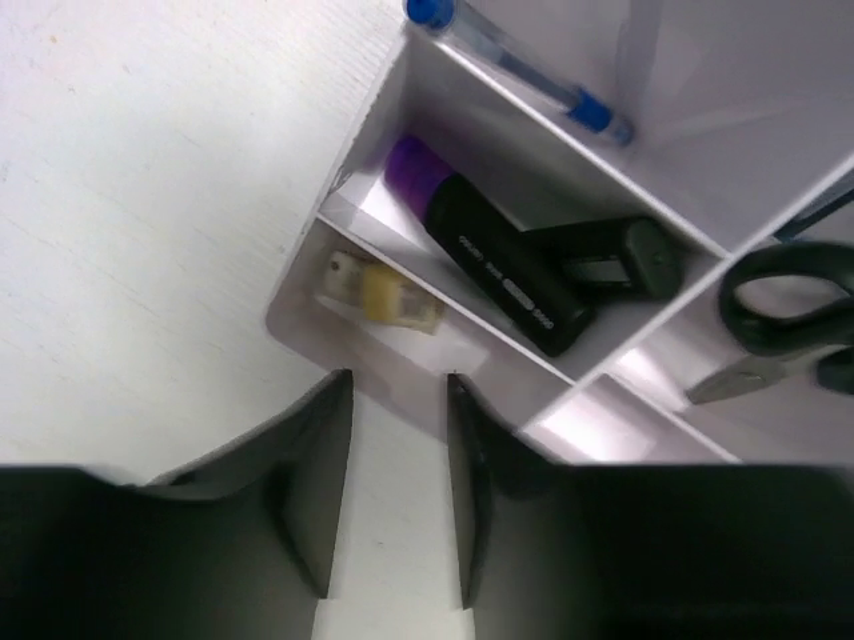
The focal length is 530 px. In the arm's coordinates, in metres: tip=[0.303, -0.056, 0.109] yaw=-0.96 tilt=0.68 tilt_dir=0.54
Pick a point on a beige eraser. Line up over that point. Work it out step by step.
Beige eraser: at (384, 295)
Going straight down, the gripper lands at: (396, 327)
Gap right in the picture ~ -0.005 m
Gap up in the picture ~ 0.014 m
Picture right, in the arm's axes = (cos(yaw), sin(yaw)) = (cos(-0.96), sin(-0.96)) = (0.574, -0.819)
Picture up, in the arm's axes = (-sin(yaw), cos(yaw)) = (0.819, 0.574)
Move = gap right * picture right + gap up * picture up = -0.005 * (0.574, -0.819) + 0.014 * (0.819, 0.574) = (0.009, 0.012) m
New position = tip + move = (0.303, -0.056) + (0.009, 0.012) = (0.312, -0.044) m
Distance to move = sqrt(0.009**2 + 0.012**2) = 0.015 m
Lined up already (within 0.02 m)? 0.015 < 0.02, so yes
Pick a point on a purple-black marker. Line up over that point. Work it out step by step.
Purple-black marker: at (487, 260)
Going straight down, the gripper lands at: (396, 327)
Gap right in the picture ~ 0.032 m
Gap up in the picture ~ 0.031 m
Picture right, in the arm's axes = (cos(yaw), sin(yaw)) = (cos(-0.96), sin(-0.96)) = (0.574, -0.819)
Picture up, in the arm's axes = (-sin(yaw), cos(yaw)) = (0.819, 0.574)
Move = gap right * picture right + gap up * picture up = 0.032 * (0.574, -0.819) + 0.031 * (0.819, 0.574) = (0.044, -0.008) m
New position = tip + move = (0.303, -0.056) + (0.044, -0.008) = (0.347, -0.064) m
Distance to move = sqrt(0.044**2 + (-0.008)**2) = 0.045 m
Lined up already (within 0.02 m)? 0.045 >= 0.02, so no
